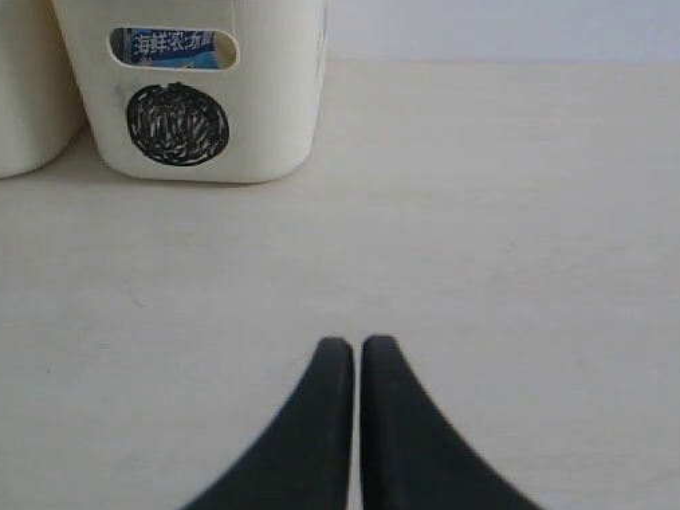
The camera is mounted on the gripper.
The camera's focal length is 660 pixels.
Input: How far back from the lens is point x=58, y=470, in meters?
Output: Around 0.307 meters
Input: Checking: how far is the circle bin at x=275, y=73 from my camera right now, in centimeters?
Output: Around 42.4 centimeters
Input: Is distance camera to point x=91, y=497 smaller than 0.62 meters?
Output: Yes
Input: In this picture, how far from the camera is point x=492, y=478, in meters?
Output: Around 0.076 meters
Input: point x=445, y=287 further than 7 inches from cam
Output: Yes
